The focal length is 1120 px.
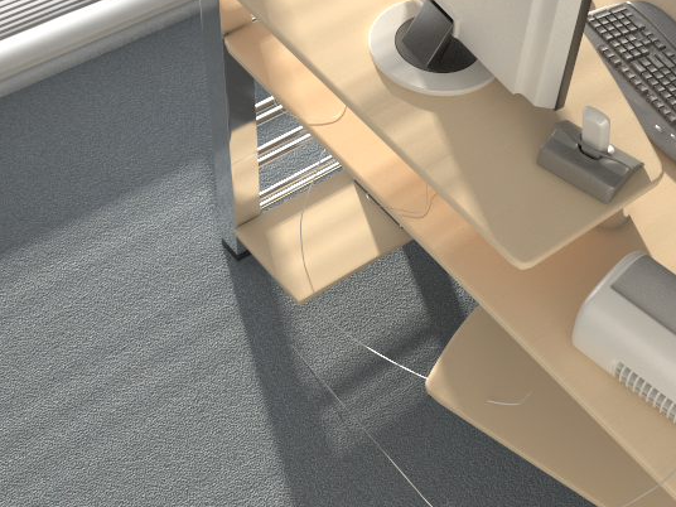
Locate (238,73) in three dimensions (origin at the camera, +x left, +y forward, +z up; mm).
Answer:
(200, 2324, 367)

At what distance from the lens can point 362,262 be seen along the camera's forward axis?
2.63 meters

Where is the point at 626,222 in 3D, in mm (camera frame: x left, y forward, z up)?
(-514, 1958, 55)

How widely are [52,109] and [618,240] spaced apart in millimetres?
1746

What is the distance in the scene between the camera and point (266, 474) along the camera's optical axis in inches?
96.3

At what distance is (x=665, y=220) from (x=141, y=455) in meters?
1.23

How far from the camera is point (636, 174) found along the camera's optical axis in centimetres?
182

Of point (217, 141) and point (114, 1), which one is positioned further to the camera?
point (114, 1)

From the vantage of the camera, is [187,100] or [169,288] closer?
[169,288]

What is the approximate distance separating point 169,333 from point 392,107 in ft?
3.31

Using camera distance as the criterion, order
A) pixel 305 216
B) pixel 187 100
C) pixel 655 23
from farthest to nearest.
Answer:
pixel 187 100 > pixel 305 216 > pixel 655 23

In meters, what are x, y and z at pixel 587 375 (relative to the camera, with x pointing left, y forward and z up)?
(-0.40, 1.76, -0.20)

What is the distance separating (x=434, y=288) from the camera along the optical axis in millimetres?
2763

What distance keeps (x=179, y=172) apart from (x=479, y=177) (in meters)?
1.34

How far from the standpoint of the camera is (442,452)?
249cm

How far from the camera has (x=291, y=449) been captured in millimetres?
2486

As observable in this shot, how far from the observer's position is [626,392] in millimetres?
1742

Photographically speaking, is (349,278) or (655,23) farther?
(349,278)

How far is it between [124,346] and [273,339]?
1.11ft

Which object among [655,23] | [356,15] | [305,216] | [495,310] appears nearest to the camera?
[495,310]

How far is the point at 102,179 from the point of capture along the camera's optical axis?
2.95m

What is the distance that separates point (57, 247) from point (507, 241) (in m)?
1.44

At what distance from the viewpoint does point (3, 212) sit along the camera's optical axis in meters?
2.87
